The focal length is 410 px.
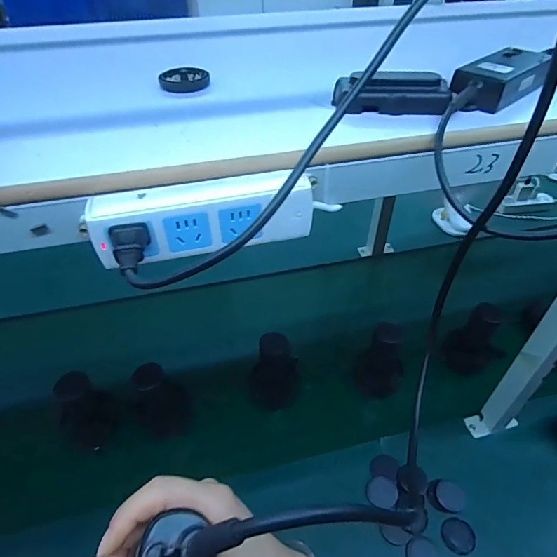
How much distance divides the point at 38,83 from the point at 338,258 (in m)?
0.821

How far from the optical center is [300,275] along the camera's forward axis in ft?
3.649

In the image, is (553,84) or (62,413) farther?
(62,413)

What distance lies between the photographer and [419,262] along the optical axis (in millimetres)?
1221

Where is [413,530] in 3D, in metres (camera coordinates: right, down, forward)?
(0.216, 0.403, 0.653)

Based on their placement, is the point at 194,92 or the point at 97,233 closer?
the point at 97,233

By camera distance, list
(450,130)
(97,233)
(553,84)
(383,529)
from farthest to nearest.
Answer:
1. (383,529)
2. (450,130)
3. (97,233)
4. (553,84)

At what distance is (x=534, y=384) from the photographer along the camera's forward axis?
0.655m

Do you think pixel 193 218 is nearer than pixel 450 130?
Yes

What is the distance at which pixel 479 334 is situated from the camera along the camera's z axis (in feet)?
2.853

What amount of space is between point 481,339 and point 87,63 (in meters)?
0.849

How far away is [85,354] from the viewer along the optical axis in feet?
3.533

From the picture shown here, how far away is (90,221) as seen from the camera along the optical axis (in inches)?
11.55

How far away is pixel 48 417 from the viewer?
0.757 metres

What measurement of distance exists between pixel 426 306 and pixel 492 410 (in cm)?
53.8

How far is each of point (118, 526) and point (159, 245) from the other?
18.7cm

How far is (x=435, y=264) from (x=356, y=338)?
0.366m

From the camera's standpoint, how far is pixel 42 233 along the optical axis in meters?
0.323

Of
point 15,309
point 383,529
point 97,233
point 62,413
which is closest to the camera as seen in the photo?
point 97,233

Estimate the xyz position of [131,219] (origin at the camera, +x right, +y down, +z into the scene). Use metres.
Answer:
(-0.108, -0.043, 0.299)

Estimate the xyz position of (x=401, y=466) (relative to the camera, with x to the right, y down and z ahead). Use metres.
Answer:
(0.218, 0.333, 0.725)

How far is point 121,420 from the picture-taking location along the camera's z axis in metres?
0.763

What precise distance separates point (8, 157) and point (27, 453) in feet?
2.042
